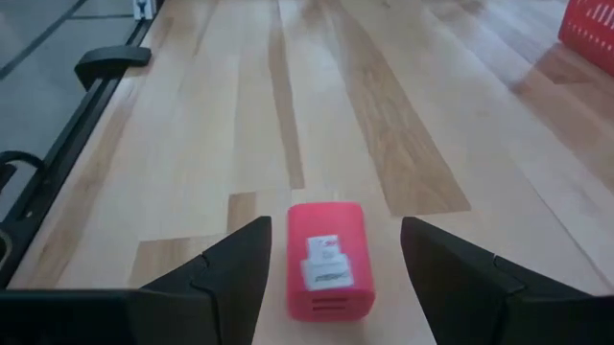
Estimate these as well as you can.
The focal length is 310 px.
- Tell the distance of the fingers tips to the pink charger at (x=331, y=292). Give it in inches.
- 0.9 inches
